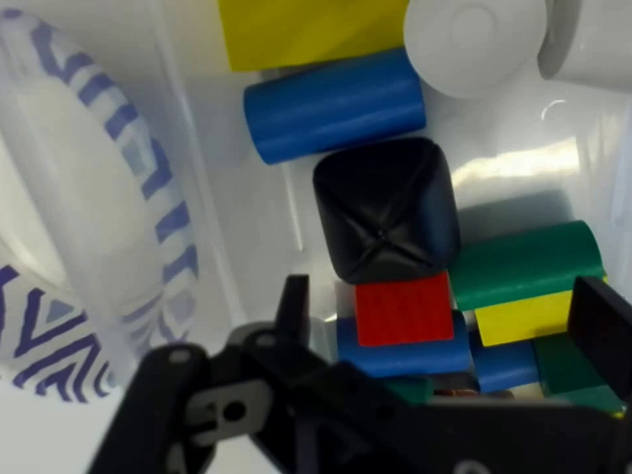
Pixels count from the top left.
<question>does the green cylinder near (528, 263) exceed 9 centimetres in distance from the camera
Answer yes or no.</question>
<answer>Yes.</answer>
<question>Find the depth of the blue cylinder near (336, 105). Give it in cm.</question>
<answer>The blue cylinder near (336, 105) sits about 16.3 centimetres away.</answer>
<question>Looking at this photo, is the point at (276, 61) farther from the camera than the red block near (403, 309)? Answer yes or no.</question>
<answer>No.</answer>
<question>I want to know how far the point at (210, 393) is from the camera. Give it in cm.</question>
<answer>10.9 centimetres from the camera.</answer>
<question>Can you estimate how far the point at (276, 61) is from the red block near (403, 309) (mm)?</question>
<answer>Just about 112 millimetres.</answer>
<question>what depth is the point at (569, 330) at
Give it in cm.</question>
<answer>15.5 centimetres.</answer>
